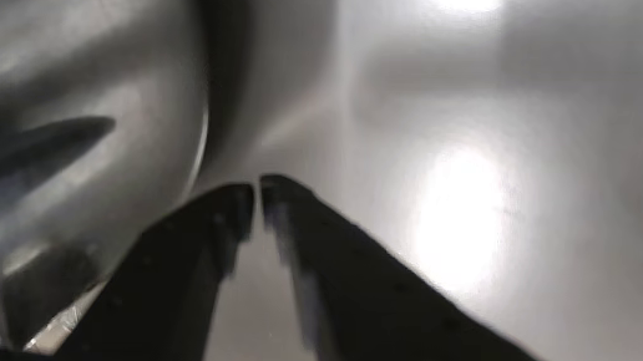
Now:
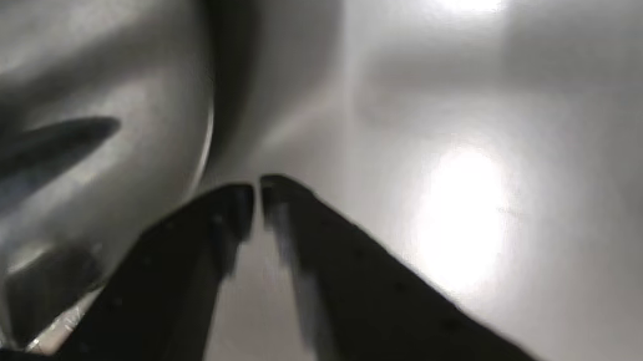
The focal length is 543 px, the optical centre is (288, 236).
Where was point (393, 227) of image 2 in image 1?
[389, 226]
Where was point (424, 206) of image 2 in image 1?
[420, 206]
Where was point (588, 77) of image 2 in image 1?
[584, 76]
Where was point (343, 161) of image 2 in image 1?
[339, 161]
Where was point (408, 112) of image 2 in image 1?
[403, 112]
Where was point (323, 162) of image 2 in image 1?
[319, 162]
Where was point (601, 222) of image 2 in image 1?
[597, 221]
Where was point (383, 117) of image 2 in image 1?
[378, 117]
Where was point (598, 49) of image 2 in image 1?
[594, 47]
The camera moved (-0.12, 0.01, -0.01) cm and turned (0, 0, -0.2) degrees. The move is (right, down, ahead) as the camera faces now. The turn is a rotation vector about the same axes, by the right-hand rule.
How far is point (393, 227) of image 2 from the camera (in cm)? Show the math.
Match in image 1: (389, 226)
Lens distortion: small
Without the rotation = (389, 226) rotated by (0, 0, 0.2) degrees = (389, 226)
Disparity in x = 389 - 393 = -4 px, too small to triangulate
Depth ≈ 16.1 cm
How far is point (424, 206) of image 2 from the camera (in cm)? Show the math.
Match in image 1: (420, 206)
Lens distortion: small
Without the rotation = (420, 206) rotated by (0, 0, 0.2) degrees = (420, 206)
Disparity in x = 420 - 424 = -4 px, too small to triangulate
Depth ≈ 15.0 cm
